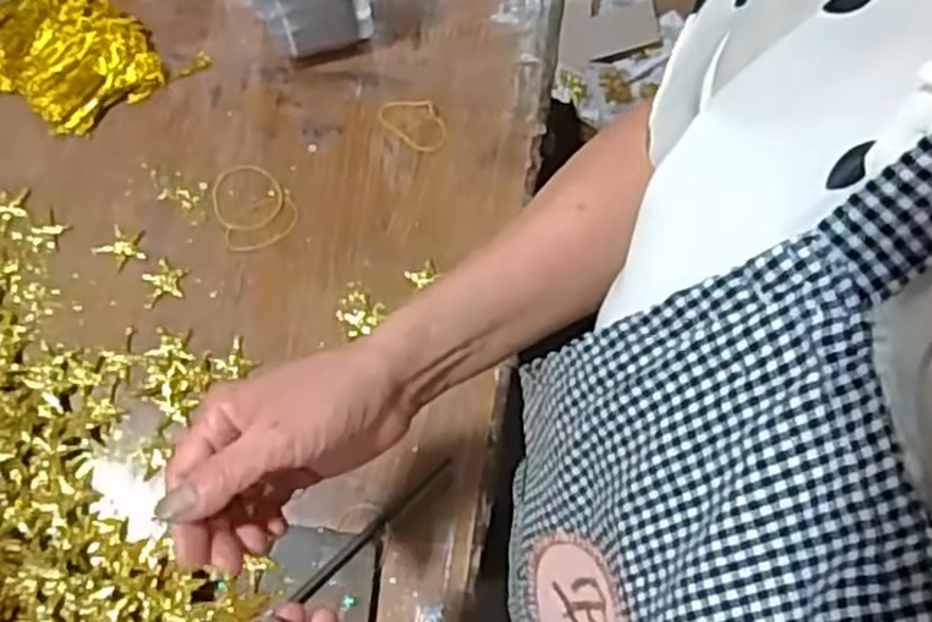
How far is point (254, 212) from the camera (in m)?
0.660
